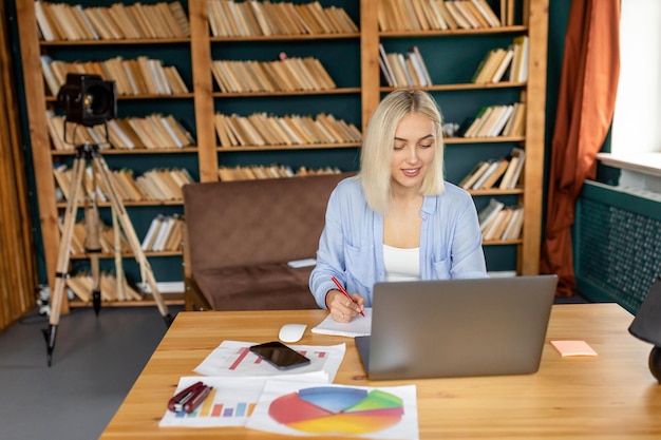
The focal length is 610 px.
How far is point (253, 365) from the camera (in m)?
1.337
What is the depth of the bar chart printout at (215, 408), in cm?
115.1
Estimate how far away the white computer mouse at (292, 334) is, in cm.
149.6
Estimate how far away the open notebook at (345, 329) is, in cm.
153.3
